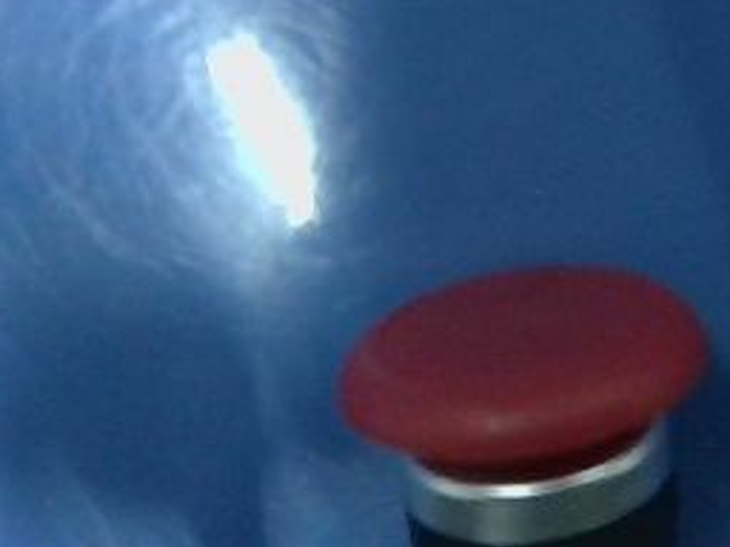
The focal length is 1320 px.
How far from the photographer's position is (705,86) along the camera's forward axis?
147 mm

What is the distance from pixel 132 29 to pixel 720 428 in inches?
3.29

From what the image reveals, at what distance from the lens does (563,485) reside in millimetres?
133

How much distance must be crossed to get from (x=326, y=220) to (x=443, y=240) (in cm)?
1.4

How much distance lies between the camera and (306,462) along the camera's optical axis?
16.2cm

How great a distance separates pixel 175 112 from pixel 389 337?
3.5 cm

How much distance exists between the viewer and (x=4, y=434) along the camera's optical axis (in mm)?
161

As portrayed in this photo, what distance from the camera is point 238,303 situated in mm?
157

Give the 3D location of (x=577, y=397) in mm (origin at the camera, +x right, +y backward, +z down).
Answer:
(21, -132, 12)

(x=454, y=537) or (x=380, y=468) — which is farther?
(x=380, y=468)

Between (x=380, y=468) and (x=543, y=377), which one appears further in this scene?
(x=380, y=468)

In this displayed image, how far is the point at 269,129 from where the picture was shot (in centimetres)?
15.1

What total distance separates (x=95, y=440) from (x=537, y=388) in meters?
0.056

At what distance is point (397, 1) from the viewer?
14.6 centimetres

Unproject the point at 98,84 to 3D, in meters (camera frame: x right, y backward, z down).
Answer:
(-0.029, -0.150, -0.021)

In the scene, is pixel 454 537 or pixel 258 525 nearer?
pixel 454 537

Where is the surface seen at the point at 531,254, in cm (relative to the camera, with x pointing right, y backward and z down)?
(2.0, -15.4, -0.2)

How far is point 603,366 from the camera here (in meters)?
0.134

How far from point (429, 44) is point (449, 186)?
17 mm

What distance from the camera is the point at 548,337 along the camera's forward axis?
0.140 meters
